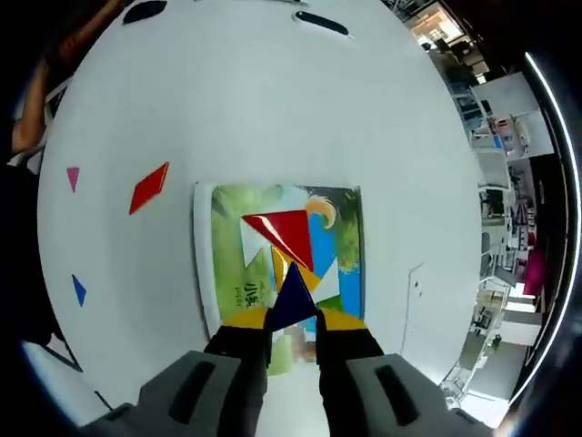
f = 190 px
What's the 3D distance the pattern sheet at 341,232 to the orange parallelogram at 149,188?
A: 202 mm
B: 72 mm
C: 121 mm
Answer: A
Along the viewing direction, how far away is the pattern sheet at 341,232?
A: 71 mm
B: 119 mm
C: 197 mm
D: 43 mm
Answer: C
How far is it from the spot at 209,240 over to the bare tabletop at 273,100?
A: 123 mm
B: 175 mm
Answer: B
Hey, which is nearer the camera, the dark blue triangle at 293,300 or the red triangle at 284,232?
A: the red triangle
B: the dark blue triangle
Answer: B
Quick one: depth of the spot at 366,85?
A: 132 mm
B: 265 mm
C: 187 mm
D: 93 mm
Answer: B
Estimate the distance from the camera to the bare tabletop at 273,100.
A: 199 mm
B: 100 mm
C: 141 mm
D: 71 mm
Answer: A
Estimate the distance that separates the red triangle at 284,232 and the spot at 393,218.
A: 182 mm
B: 399 mm
Answer: A
Which of these two is further from the camera: the spot at 209,240, the spot at 393,218?
A: the spot at 393,218
B: the spot at 209,240
Answer: A
